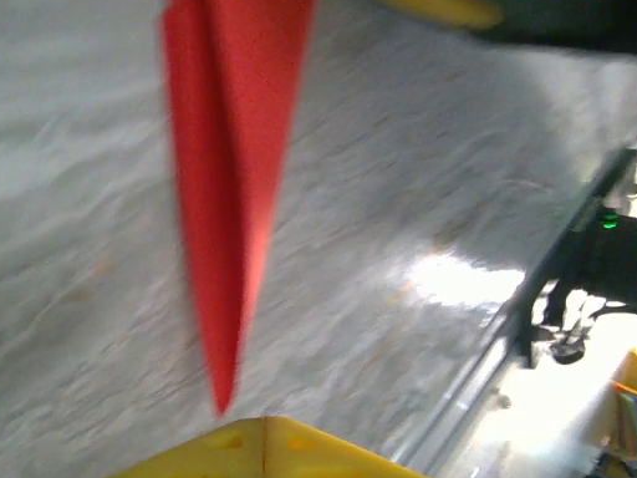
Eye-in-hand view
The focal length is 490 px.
Prompt: how far ahead of the gripper tips is the layered red paper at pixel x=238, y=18 along its axis
A. 0.03 m
B. 0.06 m
Response: B

Prompt: Which way should you move, and how far in each direction, so you point directly at the layered red paper?
A. left 0.01 m, then up 0.07 m
B. left 0.01 m, then down 0.07 m
Response: A

